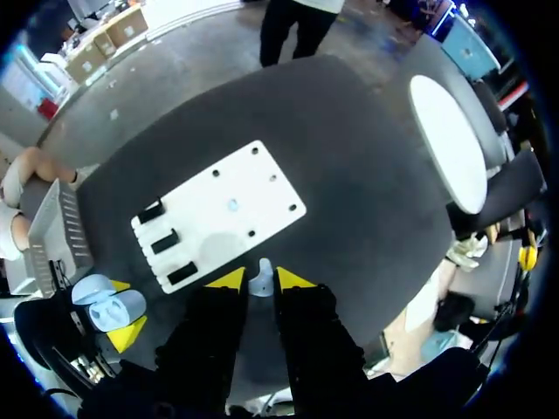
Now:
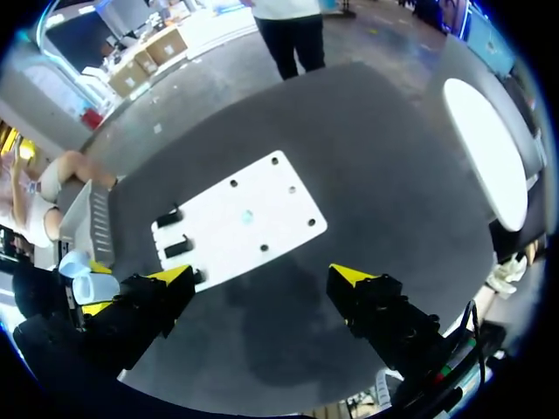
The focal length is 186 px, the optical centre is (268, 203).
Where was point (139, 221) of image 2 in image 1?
[116, 218]
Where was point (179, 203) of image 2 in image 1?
[160, 196]
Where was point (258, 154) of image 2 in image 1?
[238, 144]
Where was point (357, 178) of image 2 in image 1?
[330, 167]
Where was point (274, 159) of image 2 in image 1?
[255, 149]
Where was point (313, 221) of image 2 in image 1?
[294, 206]
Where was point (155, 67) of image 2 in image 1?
[114, 49]
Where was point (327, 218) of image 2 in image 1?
[306, 203]
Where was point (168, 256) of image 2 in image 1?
[155, 252]
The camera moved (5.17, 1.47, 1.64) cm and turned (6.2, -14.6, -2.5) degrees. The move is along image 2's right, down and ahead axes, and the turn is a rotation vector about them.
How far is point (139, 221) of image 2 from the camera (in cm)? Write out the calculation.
Same point in image 1: (116, 218)
Lens distortion: too large to triangulate
Depth by eye ≈ 34.3 cm
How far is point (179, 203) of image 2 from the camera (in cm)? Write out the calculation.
Same point in image 1: (160, 196)
Lens distortion: too large to triangulate
Depth by eye ≈ 33.3 cm
